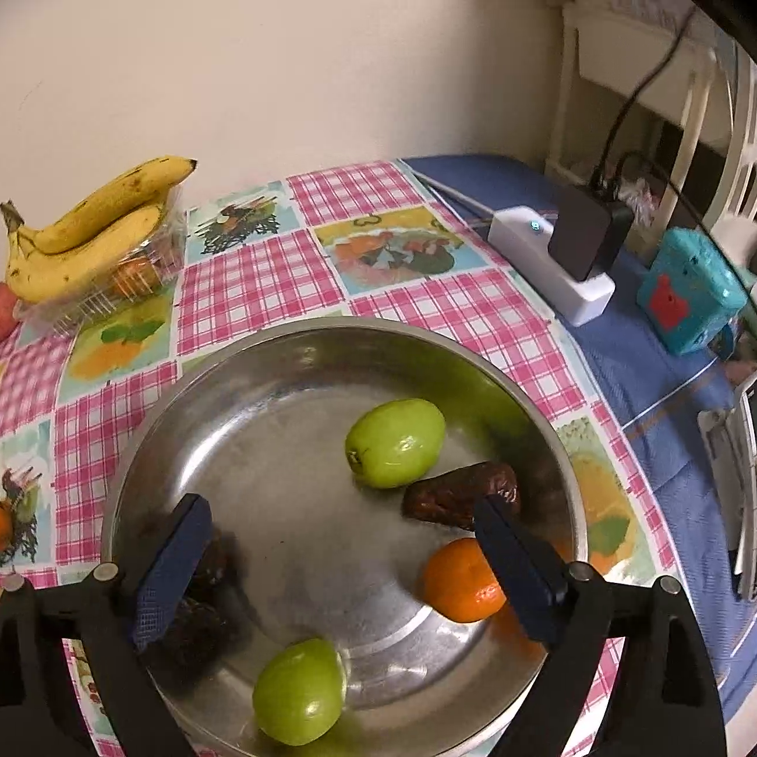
Question: Estimate the green fruit at (395, 442)'s real width, not how big it looks in the image.
a. 4.8 cm
b. 2.4 cm
Answer: a

Question: Depth-wise, which is further back, the shiny steel bowl or the green fruit at (395, 442)?
a. the green fruit
b. the shiny steel bowl
Answer: b

Question: The green fruit at (395, 442) to the shiny steel bowl at (249, 432), how far?
a. 8.8 cm
b. 17.9 cm
Answer: a

